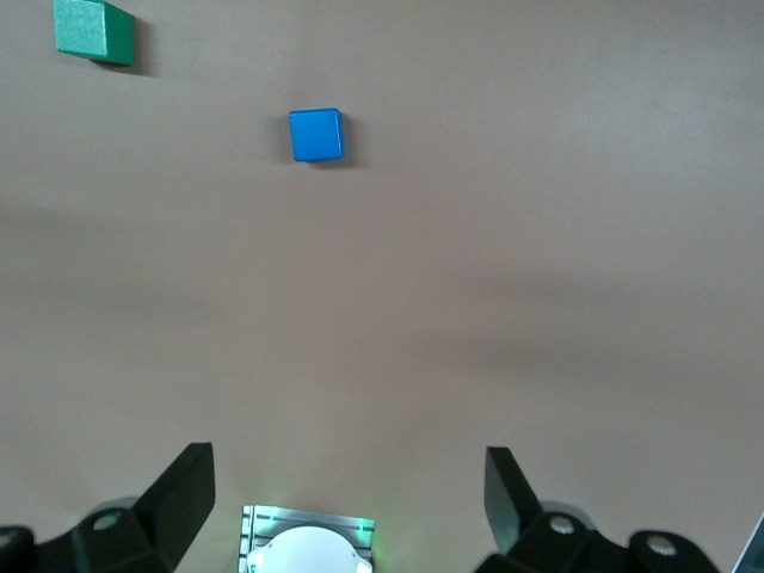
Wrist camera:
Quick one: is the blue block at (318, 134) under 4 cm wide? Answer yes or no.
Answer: No.
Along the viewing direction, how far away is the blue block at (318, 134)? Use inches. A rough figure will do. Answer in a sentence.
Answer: Looking through the camera, the blue block at (318, 134) is about 19 in away.
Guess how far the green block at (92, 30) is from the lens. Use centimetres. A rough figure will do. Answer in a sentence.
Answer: Measured from the camera, the green block at (92, 30) is 44 cm away.
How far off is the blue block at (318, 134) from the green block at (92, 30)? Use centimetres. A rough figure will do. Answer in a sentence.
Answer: The blue block at (318, 134) lies at a distance from the green block at (92, 30) of about 23 cm.
